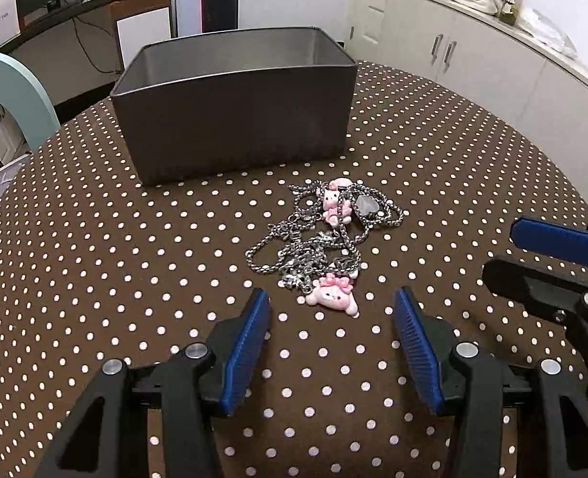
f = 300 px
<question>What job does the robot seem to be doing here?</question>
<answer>It seems to be getting ready to pick up the tangled chain, perhaps to put it in the box.</answer>
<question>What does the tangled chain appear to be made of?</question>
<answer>It appears to be made of silver-coloured metal.</answer>
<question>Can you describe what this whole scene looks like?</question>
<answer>A tangled silver-coloured chain with pink charms lies on a brown surface with white dots, in front of an open grey box. Black gripper parts with blue tips reach in from the bottom and right edges. White cabinets with metal handles are visible in the background.</answer>
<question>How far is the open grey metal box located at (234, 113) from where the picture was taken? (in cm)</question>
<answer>about 15.0 cm</answer>
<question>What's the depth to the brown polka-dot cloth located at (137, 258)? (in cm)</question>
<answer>about 14.3 cm</answer>
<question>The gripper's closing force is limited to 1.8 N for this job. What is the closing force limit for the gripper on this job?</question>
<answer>The closing force limit is 1.8 N.</answer>
